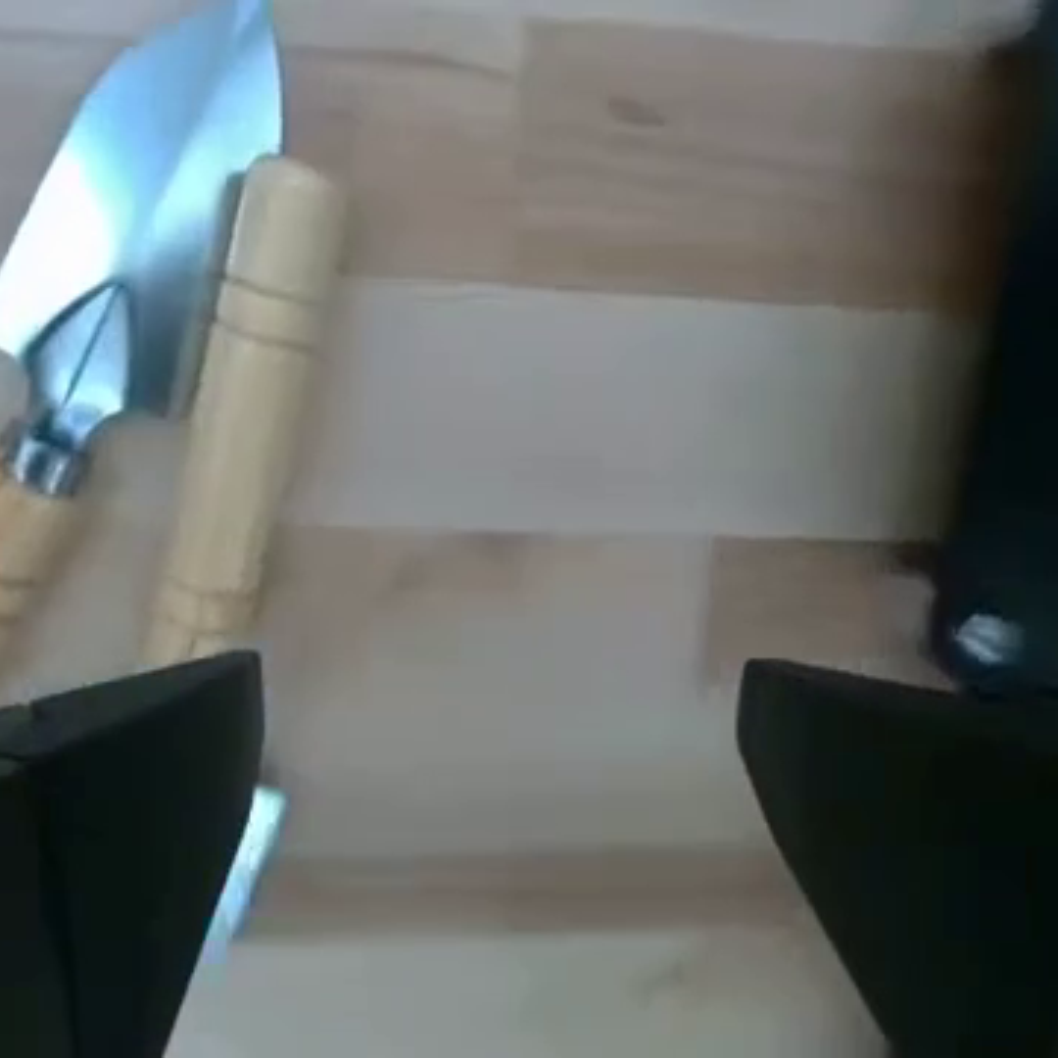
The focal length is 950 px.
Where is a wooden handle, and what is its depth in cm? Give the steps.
Location: (286, 233)
Endpoints: (196, 407), (296, 431)
Span in pixels = sqrt((296 - 196)^2 + (431 - 407)^2) = 103 px
Real span ≈ 1.7 cm
Depth = focal length * real span / span in pixels = 950 * 1.7 / 103 = 15.7 cm
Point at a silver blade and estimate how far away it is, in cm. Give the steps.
Location: (174, 127)
Endpoints: (57, 151), (219, 228)
Span in pixels = sqrt((219 - 57)^2 + (228 - 151)^2) = 179 px
Real span ≈ 2.7 cm
Depth = focal length * real span / span in pixels = 950 * 2.7 / 179 = 14.3 cm
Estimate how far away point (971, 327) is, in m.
0.17
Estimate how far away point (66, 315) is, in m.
0.15
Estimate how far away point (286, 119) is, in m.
0.15
